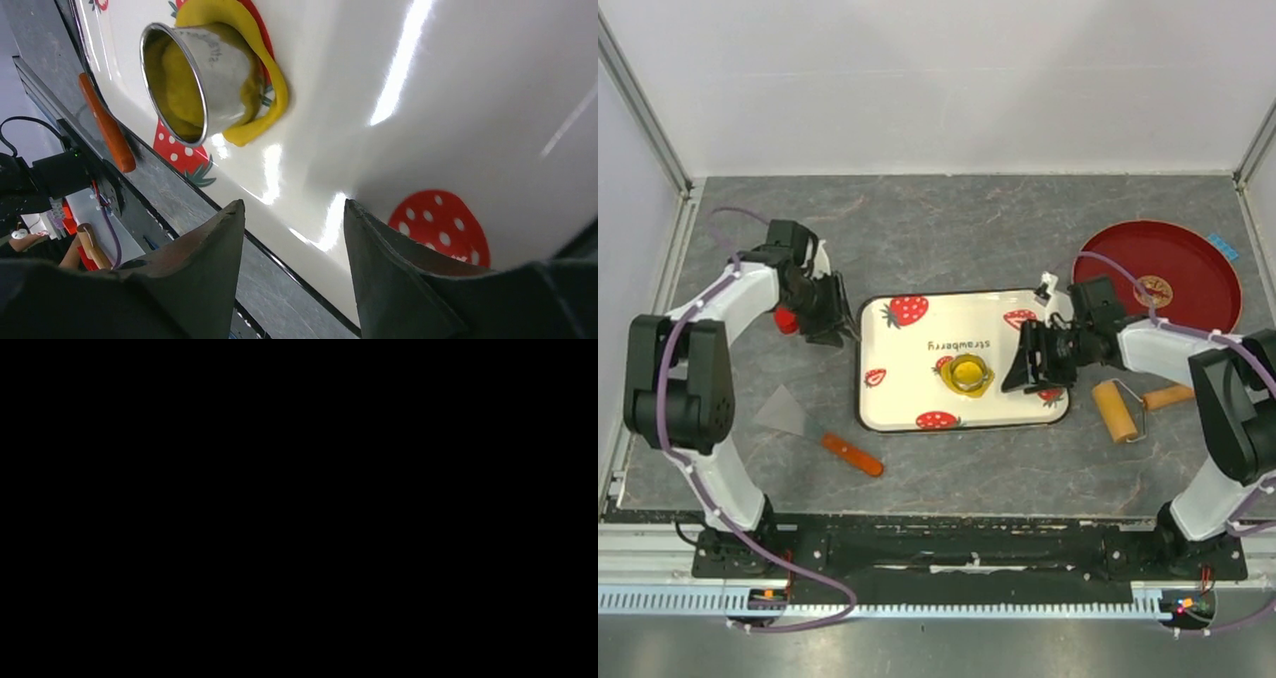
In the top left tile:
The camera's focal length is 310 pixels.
The gap between the jaw tips and the flattened yellow dough near [281, 95] is about 5 cm.
Taken left-right from the claw, the orange handle near [106, 124] is located 20 cm to the left.
From the lens, the orange handle near [106, 124] is about 32 cm away.
